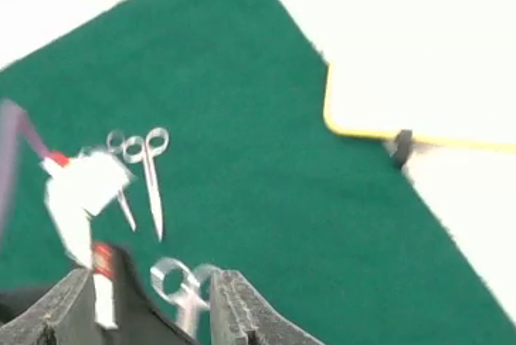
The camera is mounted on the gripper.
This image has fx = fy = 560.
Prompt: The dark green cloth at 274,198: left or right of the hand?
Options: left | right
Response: right

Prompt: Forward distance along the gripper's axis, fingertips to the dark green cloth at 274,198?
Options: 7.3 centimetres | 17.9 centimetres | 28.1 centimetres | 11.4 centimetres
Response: 28.1 centimetres

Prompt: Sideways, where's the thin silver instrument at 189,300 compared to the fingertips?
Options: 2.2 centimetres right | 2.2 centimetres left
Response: 2.2 centimetres right

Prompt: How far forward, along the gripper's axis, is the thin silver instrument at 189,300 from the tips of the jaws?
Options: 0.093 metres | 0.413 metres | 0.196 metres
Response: 0.196 metres

